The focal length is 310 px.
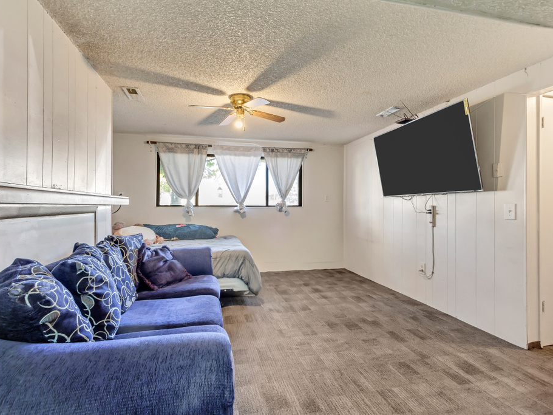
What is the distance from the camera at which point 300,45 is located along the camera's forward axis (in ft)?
6.94

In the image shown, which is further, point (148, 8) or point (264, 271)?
point (264, 271)

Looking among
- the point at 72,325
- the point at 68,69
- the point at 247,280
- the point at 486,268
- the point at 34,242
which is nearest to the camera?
the point at 72,325

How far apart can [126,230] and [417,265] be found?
371 centimetres

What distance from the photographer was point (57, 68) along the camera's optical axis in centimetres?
185

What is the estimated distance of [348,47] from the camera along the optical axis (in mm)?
2149

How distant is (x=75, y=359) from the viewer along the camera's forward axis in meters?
0.89

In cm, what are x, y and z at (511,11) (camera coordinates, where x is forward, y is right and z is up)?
(120, 91, 76)

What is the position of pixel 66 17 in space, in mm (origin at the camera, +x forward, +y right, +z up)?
(1794, -1239, 1117)

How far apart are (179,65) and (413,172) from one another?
2.65m

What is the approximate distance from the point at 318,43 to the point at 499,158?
190 centimetres

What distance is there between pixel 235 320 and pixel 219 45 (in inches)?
93.4

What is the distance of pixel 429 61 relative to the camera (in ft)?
7.74

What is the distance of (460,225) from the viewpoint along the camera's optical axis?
10.1ft

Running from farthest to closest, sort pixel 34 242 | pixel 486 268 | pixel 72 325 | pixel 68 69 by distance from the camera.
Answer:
1. pixel 486 268
2. pixel 68 69
3. pixel 34 242
4. pixel 72 325

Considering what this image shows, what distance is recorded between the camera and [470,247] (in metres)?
2.95

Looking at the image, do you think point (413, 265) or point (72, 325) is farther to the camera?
point (413, 265)

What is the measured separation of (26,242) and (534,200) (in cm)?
349

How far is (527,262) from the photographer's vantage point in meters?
2.46

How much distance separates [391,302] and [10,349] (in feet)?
11.4

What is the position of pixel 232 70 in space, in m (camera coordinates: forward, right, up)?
(2.49, -0.36, 1.12)

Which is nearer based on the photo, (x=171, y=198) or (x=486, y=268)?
(x=486, y=268)

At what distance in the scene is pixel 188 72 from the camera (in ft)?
8.31
